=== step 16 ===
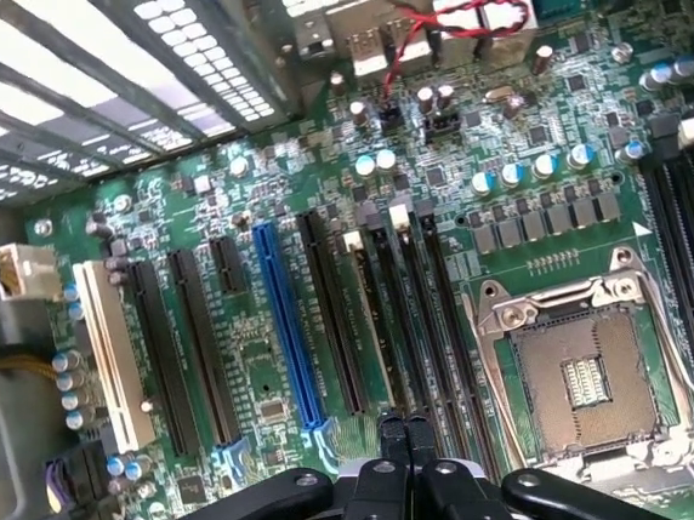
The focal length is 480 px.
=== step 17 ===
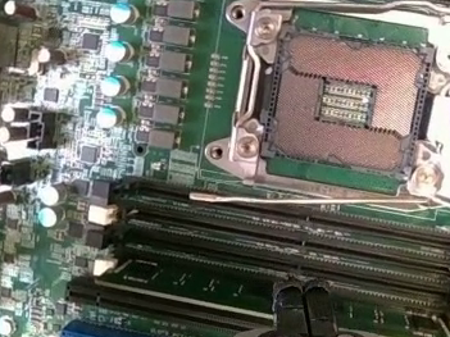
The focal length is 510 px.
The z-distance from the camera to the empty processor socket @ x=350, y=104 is 7.7 inches.
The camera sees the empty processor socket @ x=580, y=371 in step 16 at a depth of 7.9 inches.
